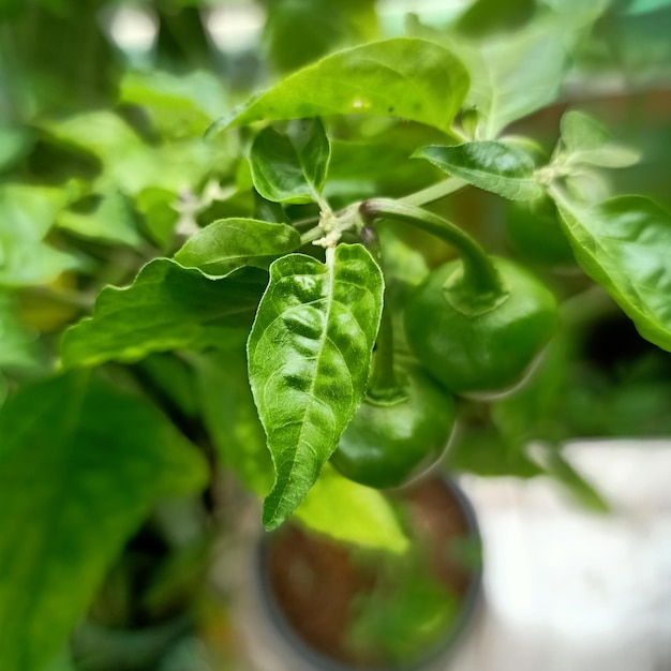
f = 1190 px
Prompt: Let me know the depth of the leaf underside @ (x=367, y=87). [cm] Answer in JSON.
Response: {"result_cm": 25.8}

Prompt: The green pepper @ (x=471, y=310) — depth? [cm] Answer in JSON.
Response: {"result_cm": 26.7}

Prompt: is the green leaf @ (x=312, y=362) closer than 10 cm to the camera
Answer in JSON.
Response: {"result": false}

